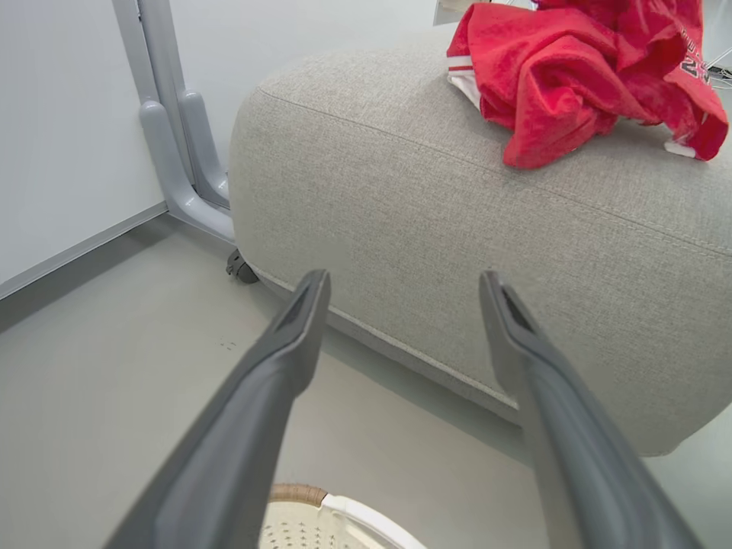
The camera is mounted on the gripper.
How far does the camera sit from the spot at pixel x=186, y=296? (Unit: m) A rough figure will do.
0.59 metres
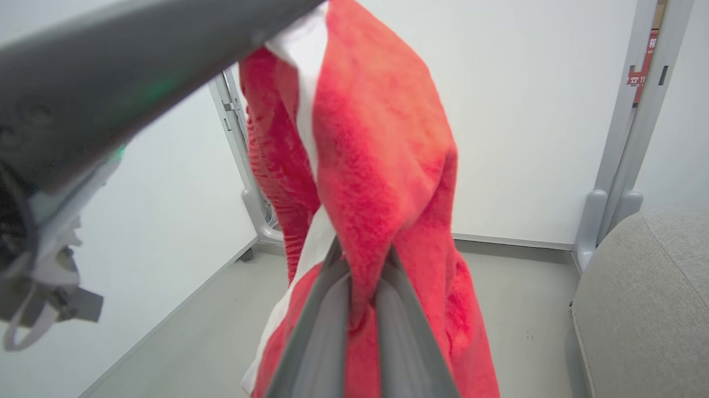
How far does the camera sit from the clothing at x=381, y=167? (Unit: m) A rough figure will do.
0.08 metres
